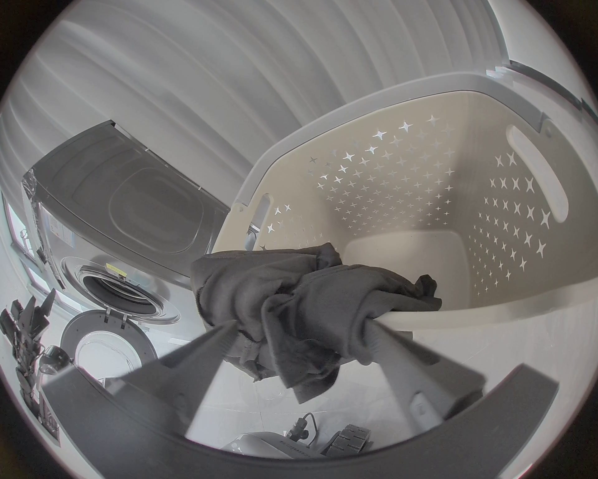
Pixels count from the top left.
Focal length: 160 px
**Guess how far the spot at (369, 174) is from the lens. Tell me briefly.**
It's 0.266 m away.

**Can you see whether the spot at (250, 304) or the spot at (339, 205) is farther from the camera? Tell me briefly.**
The spot at (339, 205) is further.

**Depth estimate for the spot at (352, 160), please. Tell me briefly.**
The depth is 0.252 m.

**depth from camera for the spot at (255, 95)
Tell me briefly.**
Approximately 0.424 m.

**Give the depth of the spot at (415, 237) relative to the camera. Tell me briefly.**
I'd estimate 0.365 m.

